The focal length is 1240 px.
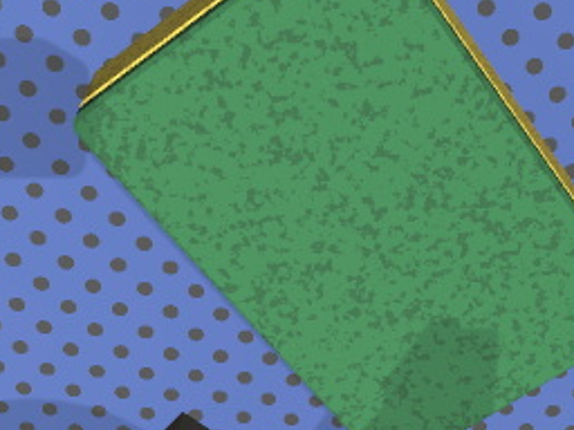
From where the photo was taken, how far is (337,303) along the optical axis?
0.254 m

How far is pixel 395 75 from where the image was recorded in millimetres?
232

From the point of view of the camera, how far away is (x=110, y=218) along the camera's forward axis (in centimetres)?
27.6

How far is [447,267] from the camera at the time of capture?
0.249 metres

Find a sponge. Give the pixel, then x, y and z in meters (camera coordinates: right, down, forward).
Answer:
(362,184), at (0.015, -0.006, 0.242)

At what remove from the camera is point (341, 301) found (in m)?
0.253

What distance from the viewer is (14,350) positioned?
0.957ft
